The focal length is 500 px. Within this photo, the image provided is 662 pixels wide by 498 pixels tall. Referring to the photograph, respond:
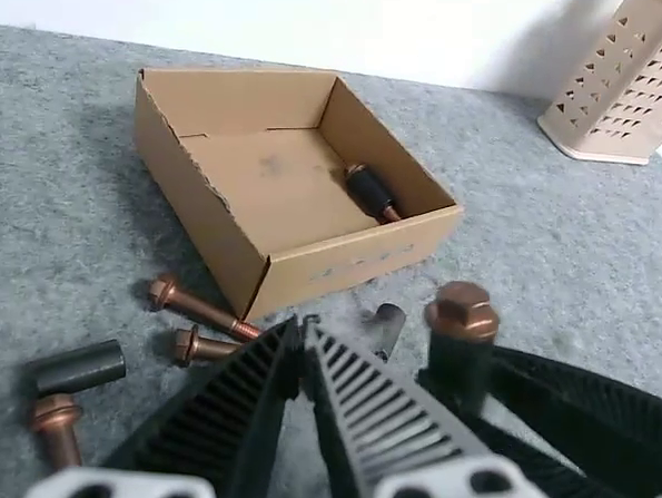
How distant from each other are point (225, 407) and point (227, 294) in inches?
6.67

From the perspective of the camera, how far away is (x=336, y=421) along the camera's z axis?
9.2 cm

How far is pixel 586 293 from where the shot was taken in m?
0.385

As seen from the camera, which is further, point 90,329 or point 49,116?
point 49,116

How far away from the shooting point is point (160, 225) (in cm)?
29.1

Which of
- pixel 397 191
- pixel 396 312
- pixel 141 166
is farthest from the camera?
pixel 397 191

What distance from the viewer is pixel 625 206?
0.503 meters

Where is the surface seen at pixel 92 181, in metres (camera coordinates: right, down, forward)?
(-0.140, -0.040, 0.296)

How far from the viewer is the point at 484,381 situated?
14.7 centimetres

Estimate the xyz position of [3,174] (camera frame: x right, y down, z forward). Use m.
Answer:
(-0.181, -0.041, 0.278)

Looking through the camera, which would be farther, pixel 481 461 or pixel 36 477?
pixel 36 477

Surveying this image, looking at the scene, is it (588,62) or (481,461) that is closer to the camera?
(481,461)

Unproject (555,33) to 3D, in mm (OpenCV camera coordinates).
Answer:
(244, -233, 550)

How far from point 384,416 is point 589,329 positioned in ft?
1.041

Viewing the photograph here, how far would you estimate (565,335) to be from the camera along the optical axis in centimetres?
34.5

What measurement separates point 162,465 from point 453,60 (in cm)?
53.1

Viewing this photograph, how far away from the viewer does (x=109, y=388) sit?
0.222 metres

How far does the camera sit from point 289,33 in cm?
45.0

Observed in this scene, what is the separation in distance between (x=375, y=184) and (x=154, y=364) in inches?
7.65

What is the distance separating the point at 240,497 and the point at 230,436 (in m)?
0.013

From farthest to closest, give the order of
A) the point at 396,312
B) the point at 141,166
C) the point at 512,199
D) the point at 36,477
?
the point at 512,199 → the point at 141,166 → the point at 396,312 → the point at 36,477

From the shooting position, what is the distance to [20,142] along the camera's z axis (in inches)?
11.70

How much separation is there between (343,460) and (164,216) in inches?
9.45
